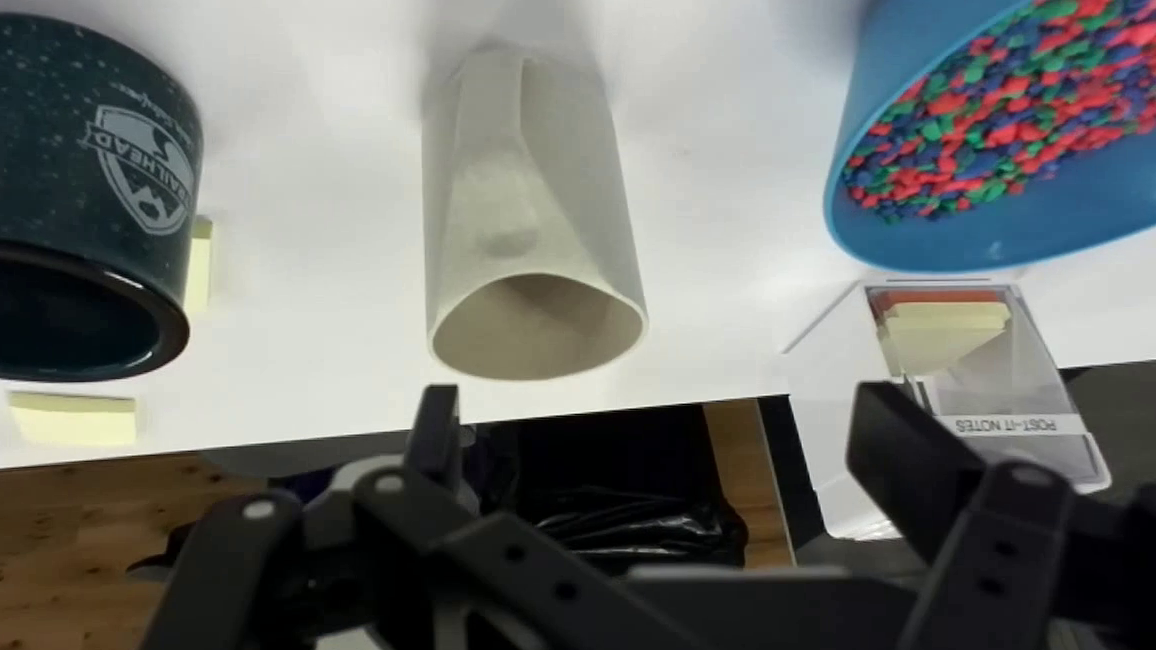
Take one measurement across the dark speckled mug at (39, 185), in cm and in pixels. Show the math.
Physical size ≈ 13.1 cm
Endpoints: (39, 17), (39, 380)
Size in the image = 380 − 17 = 363 px
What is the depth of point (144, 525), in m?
2.18
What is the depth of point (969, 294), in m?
0.46
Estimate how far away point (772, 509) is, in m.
1.93
